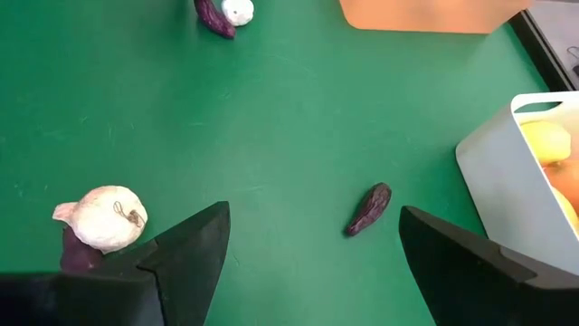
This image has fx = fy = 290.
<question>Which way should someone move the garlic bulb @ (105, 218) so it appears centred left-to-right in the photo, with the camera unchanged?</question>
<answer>right</answer>
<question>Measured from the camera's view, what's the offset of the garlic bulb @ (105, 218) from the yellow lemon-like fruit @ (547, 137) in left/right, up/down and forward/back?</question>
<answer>384 millimeters left, 63 millimeters down, 111 millimeters back</answer>
